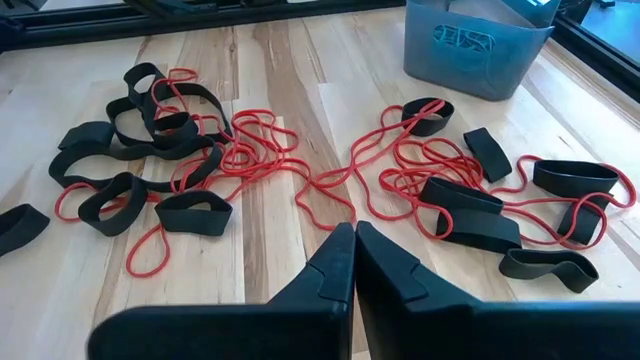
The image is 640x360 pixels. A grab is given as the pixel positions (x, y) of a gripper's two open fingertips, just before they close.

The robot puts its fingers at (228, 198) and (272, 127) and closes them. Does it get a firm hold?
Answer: No

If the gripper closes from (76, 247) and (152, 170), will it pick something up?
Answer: Yes

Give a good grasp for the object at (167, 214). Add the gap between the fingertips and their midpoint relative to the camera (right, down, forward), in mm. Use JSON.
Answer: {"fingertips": [[155, 175], [212, 111]], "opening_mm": 90, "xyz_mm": [-131, -37, 304]}

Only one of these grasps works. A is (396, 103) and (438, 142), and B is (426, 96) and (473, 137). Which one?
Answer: A

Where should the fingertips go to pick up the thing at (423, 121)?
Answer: [[399, 105], [435, 140]]

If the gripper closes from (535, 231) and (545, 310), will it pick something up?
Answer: Yes

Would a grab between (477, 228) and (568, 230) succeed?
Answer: No

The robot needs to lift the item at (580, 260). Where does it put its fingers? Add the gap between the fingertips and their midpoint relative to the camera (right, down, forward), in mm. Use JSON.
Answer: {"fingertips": [[538, 242], [544, 296]], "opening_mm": 40, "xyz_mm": [145, 59, 218]}

